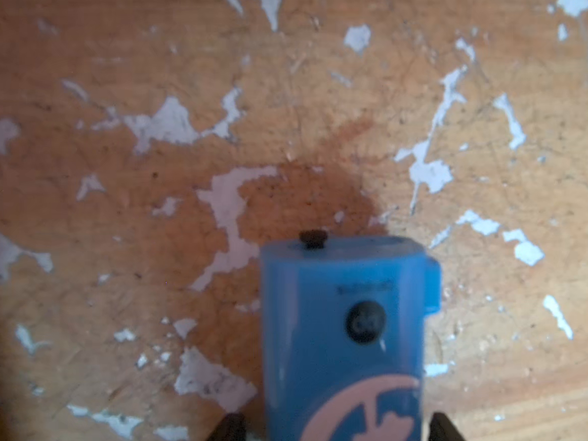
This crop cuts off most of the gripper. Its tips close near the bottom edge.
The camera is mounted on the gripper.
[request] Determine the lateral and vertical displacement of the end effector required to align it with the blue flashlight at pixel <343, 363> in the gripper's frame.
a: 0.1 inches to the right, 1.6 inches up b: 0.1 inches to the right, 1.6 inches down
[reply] a
